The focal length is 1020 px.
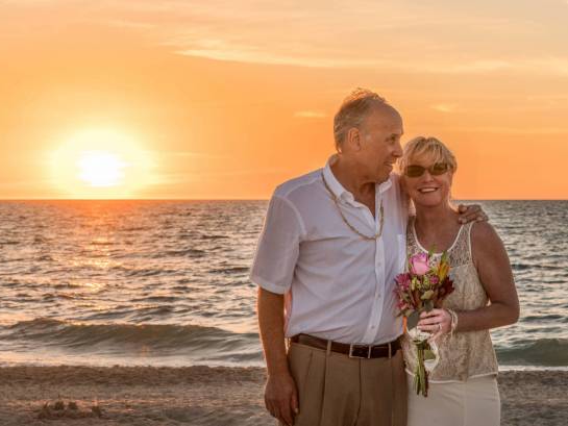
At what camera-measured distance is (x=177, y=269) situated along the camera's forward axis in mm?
40586

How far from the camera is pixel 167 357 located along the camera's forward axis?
17.7 meters

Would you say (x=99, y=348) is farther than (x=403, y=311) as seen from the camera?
Yes

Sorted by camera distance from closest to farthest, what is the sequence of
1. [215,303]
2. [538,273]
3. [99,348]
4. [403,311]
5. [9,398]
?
[403,311] < [9,398] < [99,348] < [215,303] < [538,273]

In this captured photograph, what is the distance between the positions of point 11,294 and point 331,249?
2706 cm

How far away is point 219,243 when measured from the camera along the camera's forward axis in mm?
60083

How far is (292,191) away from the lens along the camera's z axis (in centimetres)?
446

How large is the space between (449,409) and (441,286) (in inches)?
25.3

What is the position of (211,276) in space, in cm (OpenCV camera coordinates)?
(-261, 227, 3662)

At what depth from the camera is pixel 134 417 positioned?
10.7 meters

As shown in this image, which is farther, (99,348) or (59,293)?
(59,293)

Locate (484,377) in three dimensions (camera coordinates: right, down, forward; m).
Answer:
(0.90, 0.74, 4.58)

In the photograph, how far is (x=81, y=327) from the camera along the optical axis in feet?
68.7

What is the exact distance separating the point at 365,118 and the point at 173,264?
39527 millimetres

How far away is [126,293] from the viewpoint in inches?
1201

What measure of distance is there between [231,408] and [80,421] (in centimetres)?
164

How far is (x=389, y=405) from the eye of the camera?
451 cm

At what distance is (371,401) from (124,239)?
64099 millimetres

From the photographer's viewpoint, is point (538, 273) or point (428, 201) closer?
point (428, 201)

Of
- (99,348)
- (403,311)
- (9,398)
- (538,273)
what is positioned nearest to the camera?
(403,311)

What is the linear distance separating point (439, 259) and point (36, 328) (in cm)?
1787

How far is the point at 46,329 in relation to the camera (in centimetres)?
2102

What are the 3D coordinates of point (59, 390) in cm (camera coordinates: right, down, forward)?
(-282, 224, 1298)
